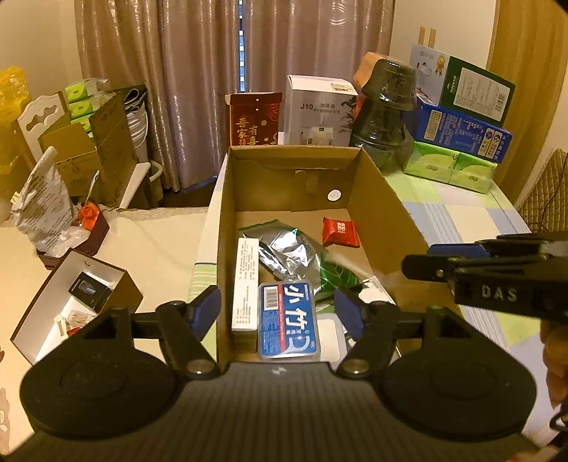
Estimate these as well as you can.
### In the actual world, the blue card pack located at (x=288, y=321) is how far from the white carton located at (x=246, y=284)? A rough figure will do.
It's about 7 cm.

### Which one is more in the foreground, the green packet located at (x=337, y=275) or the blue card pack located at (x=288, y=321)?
The blue card pack, I think.

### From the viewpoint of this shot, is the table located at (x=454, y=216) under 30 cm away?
No

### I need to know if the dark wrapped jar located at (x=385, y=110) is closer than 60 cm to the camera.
Yes

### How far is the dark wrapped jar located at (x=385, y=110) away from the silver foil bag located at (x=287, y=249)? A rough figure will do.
36 cm

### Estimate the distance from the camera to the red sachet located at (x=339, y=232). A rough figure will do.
Somewhere near 41 cm.

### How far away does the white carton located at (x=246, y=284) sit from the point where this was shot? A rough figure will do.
I'd say 28 cm.

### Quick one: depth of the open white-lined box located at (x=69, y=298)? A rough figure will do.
Estimated at 56 cm.

